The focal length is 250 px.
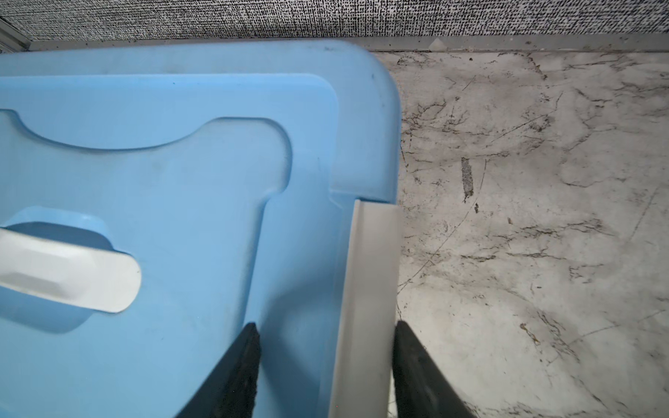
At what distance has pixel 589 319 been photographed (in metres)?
0.232

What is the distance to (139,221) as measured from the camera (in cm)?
11.5

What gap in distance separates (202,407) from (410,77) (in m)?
0.335

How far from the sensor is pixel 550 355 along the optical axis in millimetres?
231

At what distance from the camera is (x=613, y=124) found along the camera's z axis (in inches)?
10.25

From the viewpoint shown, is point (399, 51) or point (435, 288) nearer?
point (435, 288)

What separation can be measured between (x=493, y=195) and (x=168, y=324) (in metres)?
0.287

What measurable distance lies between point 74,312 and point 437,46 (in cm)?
40.3

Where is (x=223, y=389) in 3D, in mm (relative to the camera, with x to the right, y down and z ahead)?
(-30, 44, 66)

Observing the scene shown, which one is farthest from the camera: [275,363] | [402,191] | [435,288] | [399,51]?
[399,51]

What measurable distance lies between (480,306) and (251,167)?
243 millimetres

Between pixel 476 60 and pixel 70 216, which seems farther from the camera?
pixel 476 60

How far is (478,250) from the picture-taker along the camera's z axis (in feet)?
0.837

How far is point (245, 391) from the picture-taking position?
0.080m

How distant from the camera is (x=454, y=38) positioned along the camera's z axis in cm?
31.8

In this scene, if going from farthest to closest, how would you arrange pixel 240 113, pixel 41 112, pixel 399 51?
pixel 399 51, pixel 41 112, pixel 240 113

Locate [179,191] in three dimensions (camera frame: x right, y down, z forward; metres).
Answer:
(-0.074, -0.008, 0.114)

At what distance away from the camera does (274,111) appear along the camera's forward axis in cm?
11.3

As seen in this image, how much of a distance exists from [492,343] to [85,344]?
0.291 meters

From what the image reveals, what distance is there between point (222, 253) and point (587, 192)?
12.82 inches

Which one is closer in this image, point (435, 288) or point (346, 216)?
point (346, 216)

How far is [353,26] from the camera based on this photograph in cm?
33.7

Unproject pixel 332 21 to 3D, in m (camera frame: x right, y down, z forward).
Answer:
(-0.003, -0.245, 0.335)
